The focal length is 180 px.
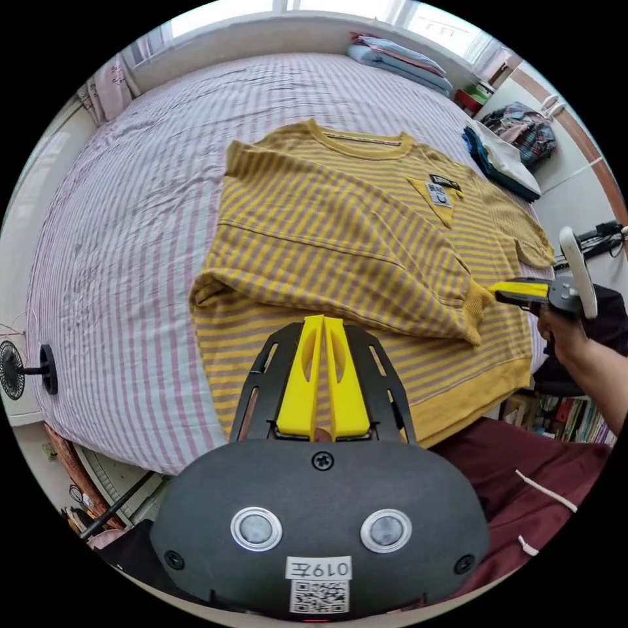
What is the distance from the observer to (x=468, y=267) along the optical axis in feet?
0.905

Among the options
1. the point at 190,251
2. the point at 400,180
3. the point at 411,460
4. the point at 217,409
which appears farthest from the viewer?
the point at 400,180

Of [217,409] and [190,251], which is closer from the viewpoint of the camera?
[217,409]

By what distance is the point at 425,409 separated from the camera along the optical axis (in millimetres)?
255

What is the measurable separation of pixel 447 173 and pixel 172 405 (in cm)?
80.2

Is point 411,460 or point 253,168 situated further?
point 253,168

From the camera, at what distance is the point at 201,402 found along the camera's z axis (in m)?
0.243

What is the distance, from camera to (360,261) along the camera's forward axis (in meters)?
0.264

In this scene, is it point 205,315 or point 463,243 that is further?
point 463,243

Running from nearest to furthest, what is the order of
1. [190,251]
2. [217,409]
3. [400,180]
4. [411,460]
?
[411,460]
[217,409]
[190,251]
[400,180]

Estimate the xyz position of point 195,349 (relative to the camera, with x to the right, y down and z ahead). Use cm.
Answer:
(-19.2, 5.2, 25.4)

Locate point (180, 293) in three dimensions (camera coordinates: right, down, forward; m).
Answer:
(-0.227, -0.040, 0.257)

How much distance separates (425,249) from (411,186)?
15.9cm

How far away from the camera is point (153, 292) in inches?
9.85

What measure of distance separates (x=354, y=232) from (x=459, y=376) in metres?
0.318

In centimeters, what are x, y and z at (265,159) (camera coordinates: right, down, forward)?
(-9.3, -28.7, 25.6)

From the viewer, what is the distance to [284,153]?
0.257 m

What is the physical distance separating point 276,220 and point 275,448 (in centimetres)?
29.5

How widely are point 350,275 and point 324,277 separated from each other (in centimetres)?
3.8

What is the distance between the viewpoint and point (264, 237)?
0.260 meters

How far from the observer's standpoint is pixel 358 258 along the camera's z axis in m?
0.264

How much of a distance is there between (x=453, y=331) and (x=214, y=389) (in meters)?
0.378

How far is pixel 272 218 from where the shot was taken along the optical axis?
26.5 centimetres
